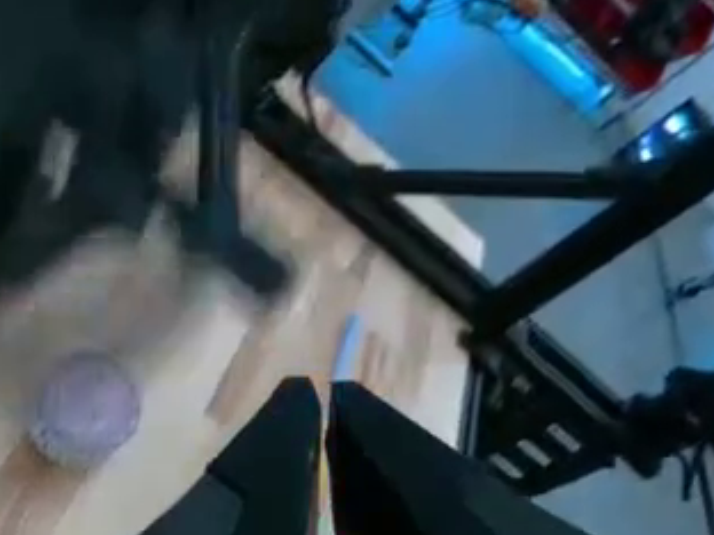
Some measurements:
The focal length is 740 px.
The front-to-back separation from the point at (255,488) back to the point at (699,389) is 0.797 meters.
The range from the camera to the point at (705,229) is 4.835 meters.
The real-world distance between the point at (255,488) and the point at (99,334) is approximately 0.478 meters.
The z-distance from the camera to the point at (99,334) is 0.512 meters.
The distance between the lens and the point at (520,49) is 4.861 meters.
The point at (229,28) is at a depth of 0.241 meters.
